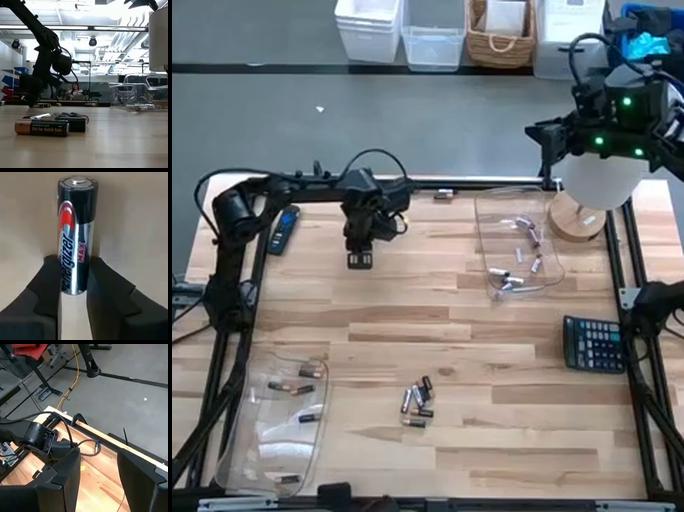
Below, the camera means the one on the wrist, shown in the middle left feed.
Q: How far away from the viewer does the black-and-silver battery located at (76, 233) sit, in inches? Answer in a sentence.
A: Relative to the camera, the black-and-silver battery located at (76, 233) sits at a depth of 4 in.
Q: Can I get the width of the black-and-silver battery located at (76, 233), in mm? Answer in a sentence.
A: The black-and-silver battery located at (76, 233) is approximately 13 mm in width.
